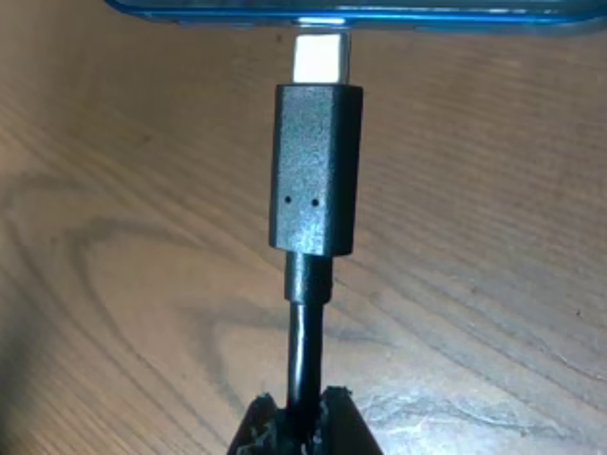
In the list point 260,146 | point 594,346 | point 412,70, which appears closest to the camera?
point 594,346

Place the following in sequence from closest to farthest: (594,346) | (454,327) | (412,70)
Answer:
(594,346)
(454,327)
(412,70)

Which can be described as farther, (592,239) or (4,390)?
(4,390)

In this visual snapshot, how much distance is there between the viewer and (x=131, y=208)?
1.182ft

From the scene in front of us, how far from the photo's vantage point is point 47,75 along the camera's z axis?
0.419 m

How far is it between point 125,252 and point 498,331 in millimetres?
212

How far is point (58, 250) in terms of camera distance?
1.274 feet

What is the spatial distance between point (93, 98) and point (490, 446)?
11.93 inches

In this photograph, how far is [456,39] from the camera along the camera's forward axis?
0.896 feet

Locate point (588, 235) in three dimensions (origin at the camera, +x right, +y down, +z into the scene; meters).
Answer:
(0.106, 0.003, 0.236)

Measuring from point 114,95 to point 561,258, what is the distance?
0.900 feet

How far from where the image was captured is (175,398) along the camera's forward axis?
1.064 feet

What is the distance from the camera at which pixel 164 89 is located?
0.360 meters

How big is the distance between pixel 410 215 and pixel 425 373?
2.63 inches

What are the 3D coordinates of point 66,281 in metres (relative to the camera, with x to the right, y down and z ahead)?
(-0.147, 0.033, 0.380)

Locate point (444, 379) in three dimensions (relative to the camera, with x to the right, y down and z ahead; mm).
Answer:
(57, 61, 255)

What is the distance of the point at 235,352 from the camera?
1.014ft

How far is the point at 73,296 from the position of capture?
375mm

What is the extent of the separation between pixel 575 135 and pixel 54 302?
12.05 inches

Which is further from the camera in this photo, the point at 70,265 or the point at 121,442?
the point at 70,265

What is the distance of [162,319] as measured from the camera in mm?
337

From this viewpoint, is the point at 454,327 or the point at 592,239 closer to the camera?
the point at 592,239

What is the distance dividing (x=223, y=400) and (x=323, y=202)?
9.54 inches
